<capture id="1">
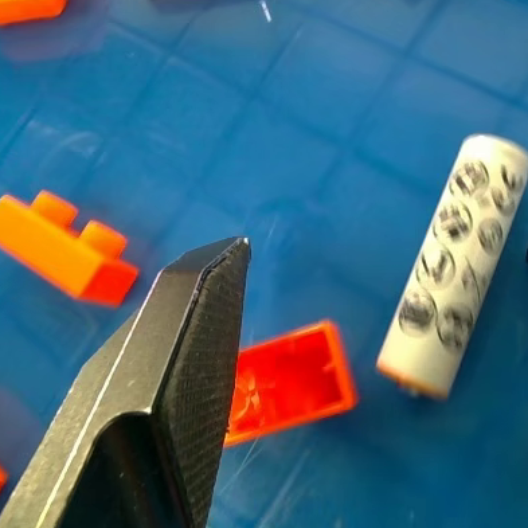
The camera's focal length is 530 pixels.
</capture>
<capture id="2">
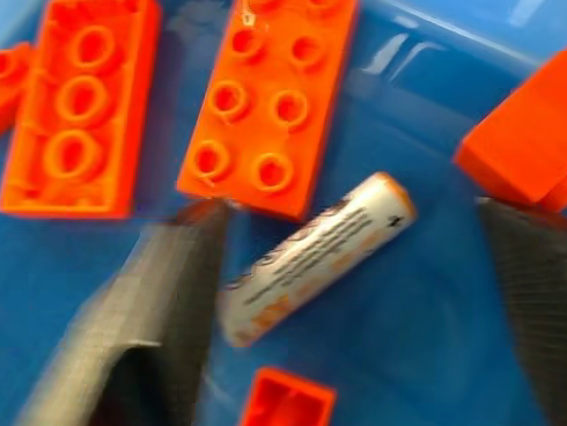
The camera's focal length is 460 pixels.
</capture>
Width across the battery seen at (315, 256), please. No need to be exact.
14 millimeters

